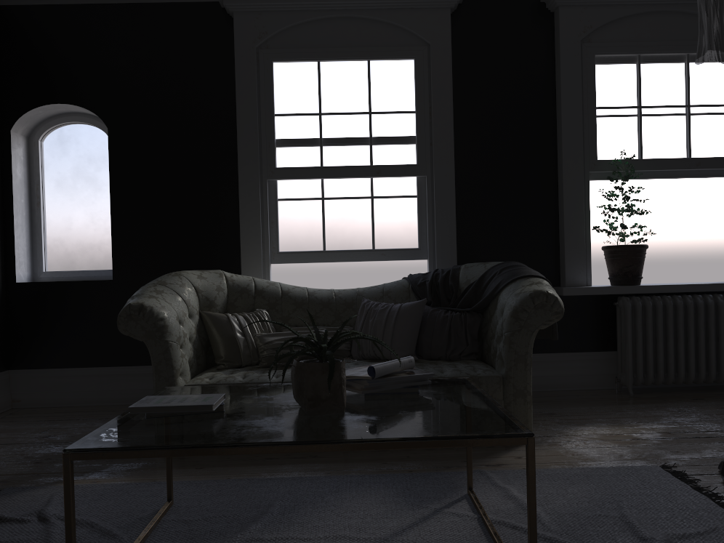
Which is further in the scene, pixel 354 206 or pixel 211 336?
pixel 354 206

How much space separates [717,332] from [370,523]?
4020 millimetres

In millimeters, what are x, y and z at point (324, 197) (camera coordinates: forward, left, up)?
(5606, 325, 643)

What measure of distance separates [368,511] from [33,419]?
340 cm

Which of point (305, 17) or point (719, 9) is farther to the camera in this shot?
point (305, 17)

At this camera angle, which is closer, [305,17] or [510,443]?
[510,443]

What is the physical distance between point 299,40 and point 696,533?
4655mm

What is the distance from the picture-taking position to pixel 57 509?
3.01 meters

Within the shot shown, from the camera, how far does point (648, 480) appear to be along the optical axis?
3.19m

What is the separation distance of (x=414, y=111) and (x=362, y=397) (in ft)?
11.5

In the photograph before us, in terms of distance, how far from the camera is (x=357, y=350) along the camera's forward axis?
468 centimetres

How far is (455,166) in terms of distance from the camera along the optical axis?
5.66m

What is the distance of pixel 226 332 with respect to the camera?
14.7 feet

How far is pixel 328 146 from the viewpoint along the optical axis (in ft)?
18.2

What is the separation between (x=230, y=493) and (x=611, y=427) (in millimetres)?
2589

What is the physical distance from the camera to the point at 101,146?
5937 mm

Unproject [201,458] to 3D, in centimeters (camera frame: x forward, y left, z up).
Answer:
(383, 96, -112)

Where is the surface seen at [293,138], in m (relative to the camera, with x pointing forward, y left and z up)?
(5.55, 0.59, 1.14)

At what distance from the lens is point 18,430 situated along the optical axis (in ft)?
15.4

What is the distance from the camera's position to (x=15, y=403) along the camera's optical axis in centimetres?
554

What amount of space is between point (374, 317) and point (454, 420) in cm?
249

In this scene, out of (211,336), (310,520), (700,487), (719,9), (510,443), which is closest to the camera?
(510,443)

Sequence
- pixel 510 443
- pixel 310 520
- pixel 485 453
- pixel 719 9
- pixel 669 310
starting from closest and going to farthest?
pixel 510 443
pixel 719 9
pixel 310 520
pixel 485 453
pixel 669 310
